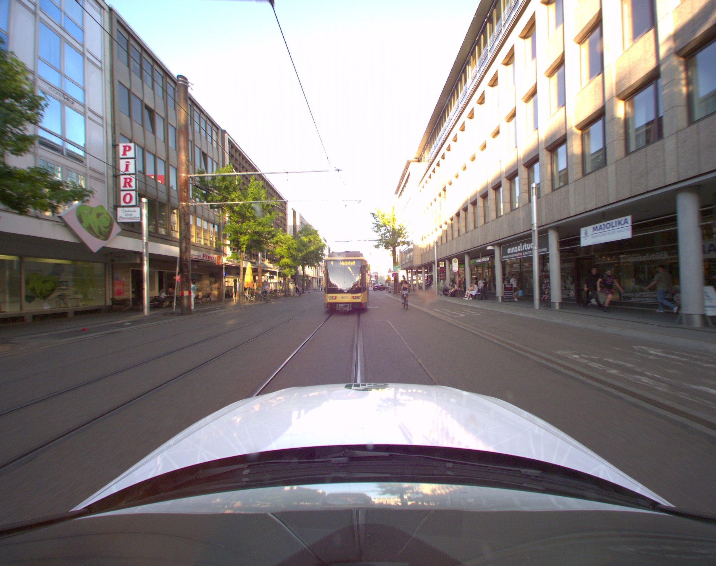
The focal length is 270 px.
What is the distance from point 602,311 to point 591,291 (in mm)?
1265

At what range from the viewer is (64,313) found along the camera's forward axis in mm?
12873

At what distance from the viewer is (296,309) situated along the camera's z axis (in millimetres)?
17971

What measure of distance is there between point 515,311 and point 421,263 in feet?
85.9

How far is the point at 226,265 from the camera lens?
23.0 meters

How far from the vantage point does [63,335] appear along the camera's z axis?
888cm

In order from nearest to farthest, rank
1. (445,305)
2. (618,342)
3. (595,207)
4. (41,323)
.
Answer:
(618,342), (595,207), (41,323), (445,305)

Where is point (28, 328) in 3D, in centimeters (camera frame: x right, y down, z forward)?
(-1276, 177, 1022)

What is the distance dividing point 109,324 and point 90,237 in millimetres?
3704

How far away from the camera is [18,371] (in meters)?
5.21

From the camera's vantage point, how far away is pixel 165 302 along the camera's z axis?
1799 centimetres

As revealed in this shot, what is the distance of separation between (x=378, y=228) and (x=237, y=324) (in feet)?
89.1

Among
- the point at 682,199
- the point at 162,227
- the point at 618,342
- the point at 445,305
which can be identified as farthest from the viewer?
the point at 162,227

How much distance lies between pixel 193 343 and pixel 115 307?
11923mm

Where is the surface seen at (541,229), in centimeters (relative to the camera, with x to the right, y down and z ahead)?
(879, -252, 1319)

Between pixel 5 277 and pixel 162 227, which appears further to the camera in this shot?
pixel 162 227

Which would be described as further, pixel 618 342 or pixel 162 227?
pixel 162 227

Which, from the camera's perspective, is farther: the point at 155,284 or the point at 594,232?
the point at 155,284

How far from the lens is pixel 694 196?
7323mm

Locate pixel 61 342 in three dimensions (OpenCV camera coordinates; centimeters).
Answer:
(-888, 176, 789)

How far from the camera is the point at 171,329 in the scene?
985 cm

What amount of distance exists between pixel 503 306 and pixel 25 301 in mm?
21964

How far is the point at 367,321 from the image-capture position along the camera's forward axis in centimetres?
1091
